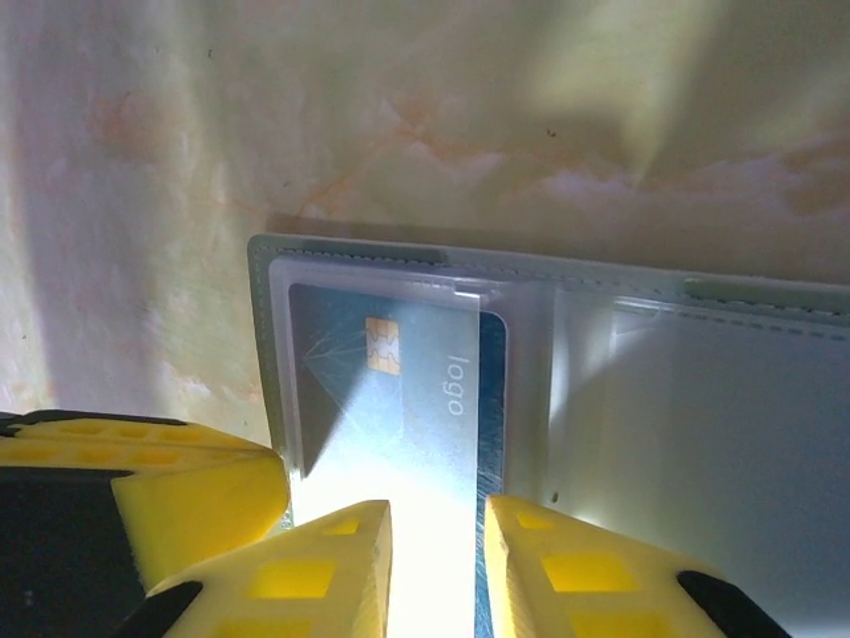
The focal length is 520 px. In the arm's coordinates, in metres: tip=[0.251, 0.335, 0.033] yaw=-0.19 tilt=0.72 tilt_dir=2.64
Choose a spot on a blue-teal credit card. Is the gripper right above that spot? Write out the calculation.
Blue-teal credit card: at (399, 386)
Where the gripper would land: (463, 503)
Error right in the image ≈ -0.014 m
Error up in the image ≈ 0.021 m
Image right, in the arm's axes = (cos(yaw), sin(yaw)) = (cos(-0.19), sin(-0.19)) = (0.982, -0.189)
Image up, in the arm's axes = (-sin(yaw), cos(yaw)) = (0.189, 0.982)
Move = error right × image right + error up × image up = -0.014 × (0.982, -0.189) + 0.021 × (0.189, 0.982) = (-0.010, 0.023) m
New position = tip + move = (0.251, 0.335) + (-0.010, 0.023) = (0.241, 0.358) m
Distance to move = √((-0.010)² + 0.023²) = 0.025 m
Lined up (within 0.02 m)? 0.025 ≥ 0.02, so no
